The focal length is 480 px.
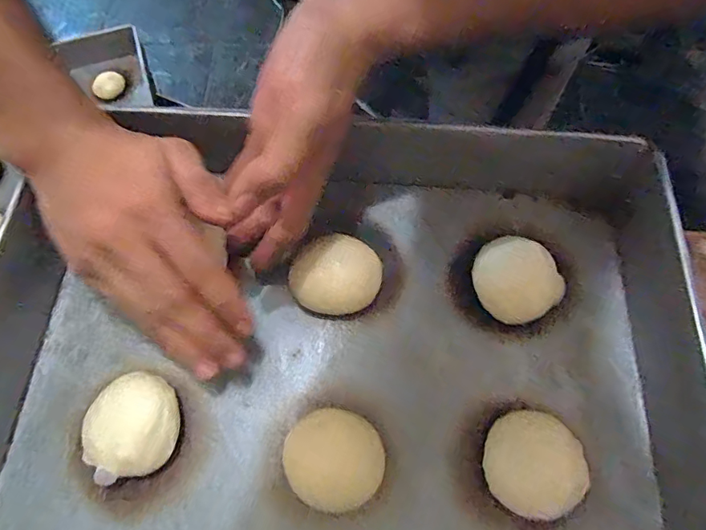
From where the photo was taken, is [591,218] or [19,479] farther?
[591,218]

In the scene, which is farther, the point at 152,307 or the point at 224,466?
the point at 224,466

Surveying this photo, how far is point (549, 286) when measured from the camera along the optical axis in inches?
12.76

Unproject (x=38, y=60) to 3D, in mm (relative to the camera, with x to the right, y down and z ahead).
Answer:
(-182, -118, 278)

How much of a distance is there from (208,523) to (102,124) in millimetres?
249

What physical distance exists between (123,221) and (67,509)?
177mm

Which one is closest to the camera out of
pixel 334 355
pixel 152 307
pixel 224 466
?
pixel 152 307

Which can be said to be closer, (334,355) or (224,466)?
(224,466)

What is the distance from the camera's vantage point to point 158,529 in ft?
0.93

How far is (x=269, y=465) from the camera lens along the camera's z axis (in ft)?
0.99

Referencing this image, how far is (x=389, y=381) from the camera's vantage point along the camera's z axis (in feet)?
1.08

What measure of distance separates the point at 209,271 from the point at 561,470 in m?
0.23

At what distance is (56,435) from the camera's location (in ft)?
0.99

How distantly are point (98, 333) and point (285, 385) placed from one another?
0.14 m

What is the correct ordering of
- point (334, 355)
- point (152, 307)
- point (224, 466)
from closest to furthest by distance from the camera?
point (152, 307) → point (224, 466) → point (334, 355)

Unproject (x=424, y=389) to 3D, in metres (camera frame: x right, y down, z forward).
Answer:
(0.048, 0.084, 0.325)

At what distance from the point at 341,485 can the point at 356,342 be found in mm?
94

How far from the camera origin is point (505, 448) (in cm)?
29.0

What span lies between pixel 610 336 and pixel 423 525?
0.578 ft

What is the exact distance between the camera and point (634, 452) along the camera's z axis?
29.5cm

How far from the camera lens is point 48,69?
281mm

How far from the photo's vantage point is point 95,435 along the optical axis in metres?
0.28

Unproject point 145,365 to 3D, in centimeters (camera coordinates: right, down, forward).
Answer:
(-13.9, 6.7, 32.2)
